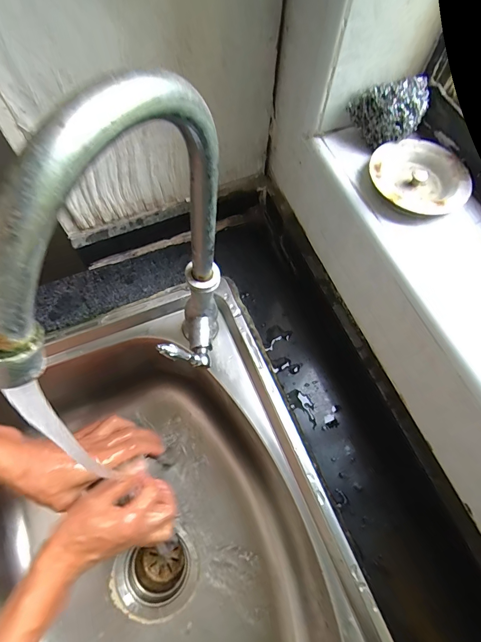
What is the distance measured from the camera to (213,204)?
239 mm

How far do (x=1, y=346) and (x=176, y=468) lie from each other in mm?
451

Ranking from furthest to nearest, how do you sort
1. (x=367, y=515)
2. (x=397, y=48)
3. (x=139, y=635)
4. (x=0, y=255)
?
(x=139, y=635) → (x=367, y=515) → (x=397, y=48) → (x=0, y=255)

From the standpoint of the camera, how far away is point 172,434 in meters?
0.543

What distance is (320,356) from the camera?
1.356 ft

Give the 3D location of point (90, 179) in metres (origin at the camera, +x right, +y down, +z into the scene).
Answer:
(-0.151, -0.142, 0.365)

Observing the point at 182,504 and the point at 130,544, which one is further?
the point at 182,504

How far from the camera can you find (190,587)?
47.4 centimetres

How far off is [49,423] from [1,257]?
0.114 m

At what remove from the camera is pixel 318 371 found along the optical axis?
1.340 ft

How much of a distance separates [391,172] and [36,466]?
456mm

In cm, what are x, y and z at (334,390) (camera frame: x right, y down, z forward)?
(10.3, 7.6, 39.9)

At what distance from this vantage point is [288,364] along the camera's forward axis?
0.413 meters

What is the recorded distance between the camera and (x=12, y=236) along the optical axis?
111 millimetres

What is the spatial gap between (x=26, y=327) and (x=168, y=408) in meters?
0.444

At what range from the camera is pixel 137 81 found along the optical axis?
0.427 feet

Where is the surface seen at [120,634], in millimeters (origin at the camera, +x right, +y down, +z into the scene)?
(-150, 391, 453)

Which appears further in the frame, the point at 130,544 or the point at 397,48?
the point at 130,544

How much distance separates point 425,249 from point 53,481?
43.5 cm

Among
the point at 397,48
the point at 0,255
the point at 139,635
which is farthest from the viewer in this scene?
the point at 139,635

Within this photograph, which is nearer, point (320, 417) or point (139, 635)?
point (320, 417)

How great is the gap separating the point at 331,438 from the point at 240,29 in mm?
385

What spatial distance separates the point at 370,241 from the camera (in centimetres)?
31.0
